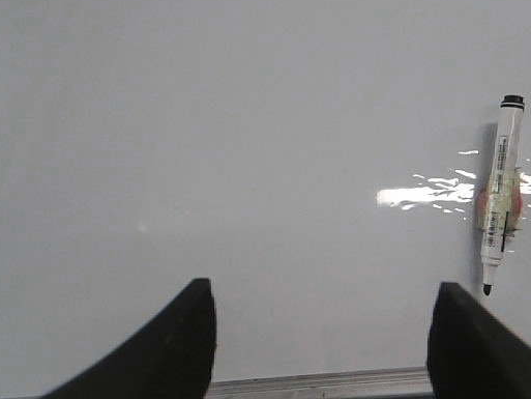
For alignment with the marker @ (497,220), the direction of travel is right.
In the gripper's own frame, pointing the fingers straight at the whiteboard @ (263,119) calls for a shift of 1.7 inches to the left and 1.1 inches down.
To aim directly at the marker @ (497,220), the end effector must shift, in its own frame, down.
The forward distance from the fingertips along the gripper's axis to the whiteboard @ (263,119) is 11.0 inches.
